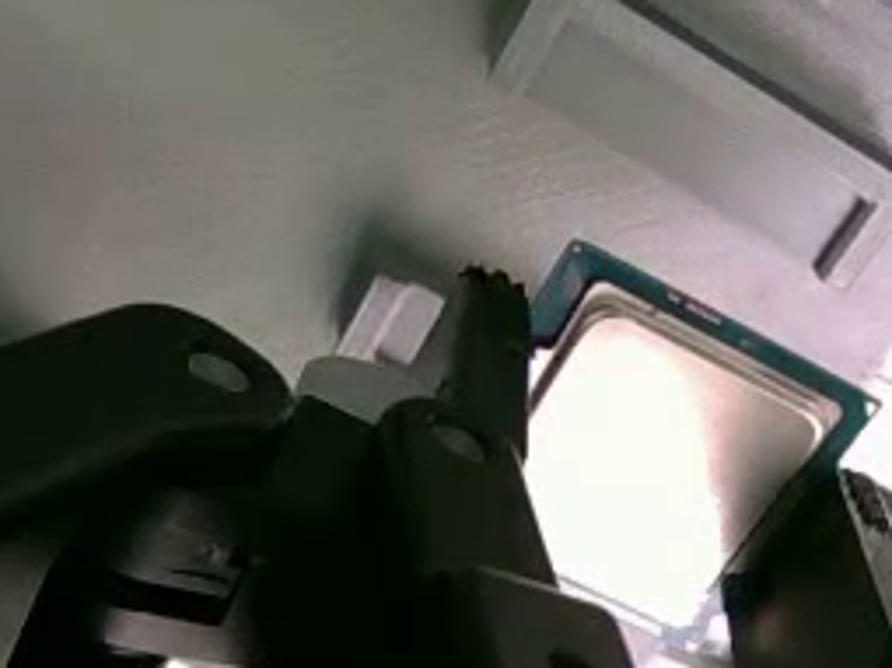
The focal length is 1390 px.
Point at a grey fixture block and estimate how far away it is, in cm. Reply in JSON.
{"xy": [589, 54], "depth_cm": 17.9}
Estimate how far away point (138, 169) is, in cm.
19.7
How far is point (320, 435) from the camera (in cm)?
11.8
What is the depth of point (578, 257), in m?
0.143
